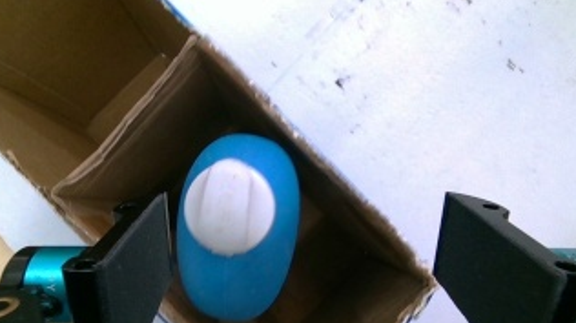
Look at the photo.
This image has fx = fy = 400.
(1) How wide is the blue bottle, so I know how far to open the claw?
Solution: 0.049 m
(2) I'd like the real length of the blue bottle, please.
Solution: 0.082 m
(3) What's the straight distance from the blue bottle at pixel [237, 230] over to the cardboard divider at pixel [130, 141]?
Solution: 0.091 m
